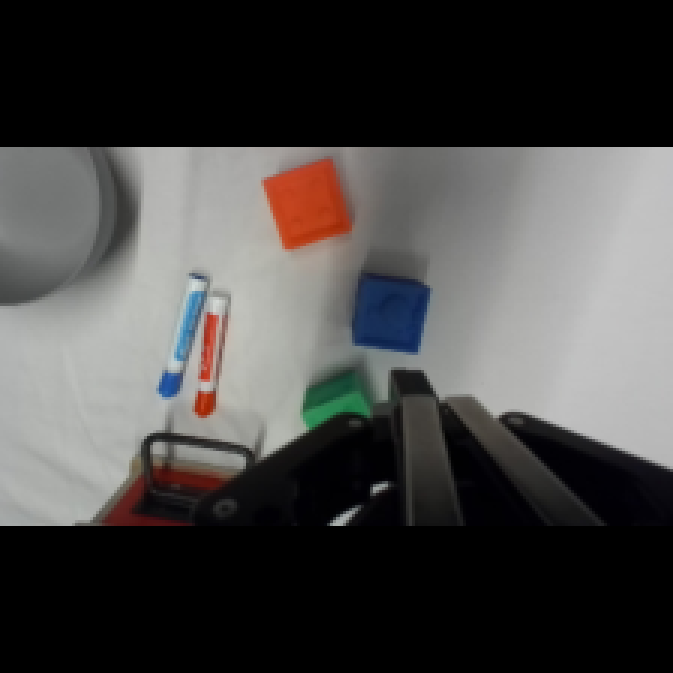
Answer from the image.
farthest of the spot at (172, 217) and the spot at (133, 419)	spot at (133, 419)
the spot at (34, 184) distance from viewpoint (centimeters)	31
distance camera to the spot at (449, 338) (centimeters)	34
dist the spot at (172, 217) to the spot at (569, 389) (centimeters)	40
